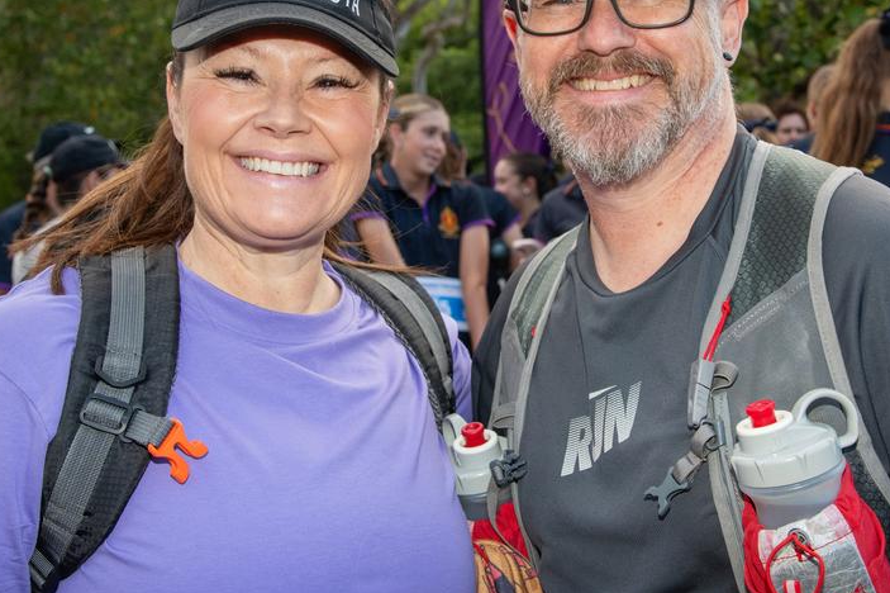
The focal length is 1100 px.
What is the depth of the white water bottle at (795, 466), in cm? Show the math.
Opposite edges: (809, 391), (808, 518)
Physical size ≈ 17.4 cm
Apparent size = √((809 − 808)² + (518 − 391)²) = 127 px
Depth = focal length × physical size / apparent size = 1100 × 17.4 / 127 = 150.7 cm
